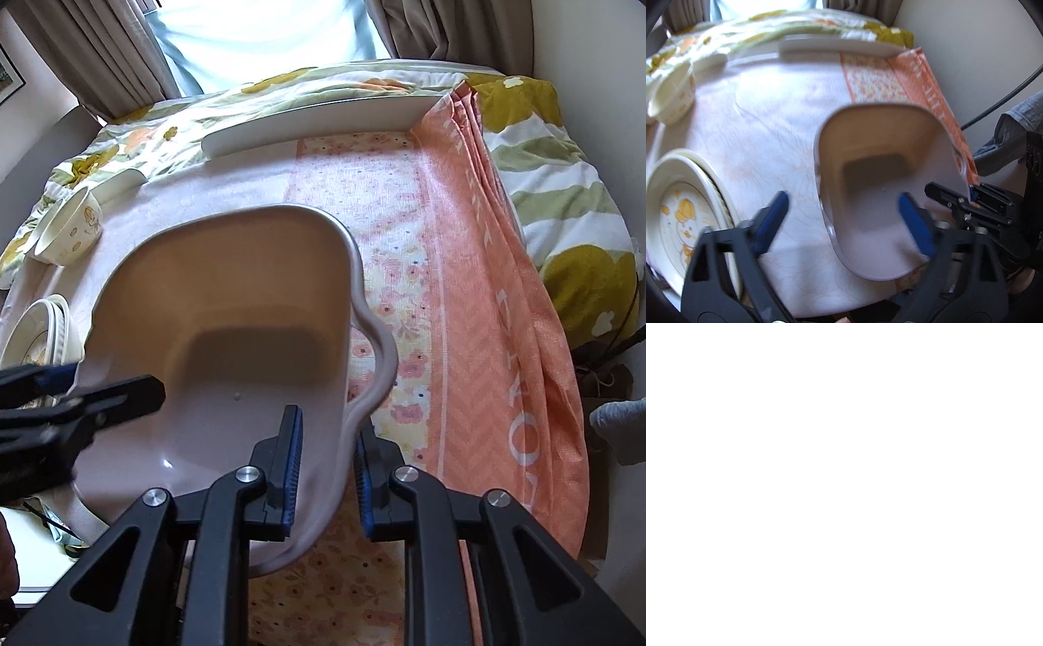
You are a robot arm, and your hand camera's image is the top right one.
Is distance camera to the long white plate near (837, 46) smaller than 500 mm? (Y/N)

Y

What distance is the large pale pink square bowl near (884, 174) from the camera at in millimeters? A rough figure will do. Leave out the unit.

176

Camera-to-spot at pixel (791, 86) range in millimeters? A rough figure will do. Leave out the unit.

199

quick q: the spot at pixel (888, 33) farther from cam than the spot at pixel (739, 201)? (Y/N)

Y

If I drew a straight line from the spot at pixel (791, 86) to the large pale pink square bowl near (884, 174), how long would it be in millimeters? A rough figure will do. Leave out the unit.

175

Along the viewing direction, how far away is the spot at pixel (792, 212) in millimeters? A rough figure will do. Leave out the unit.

140

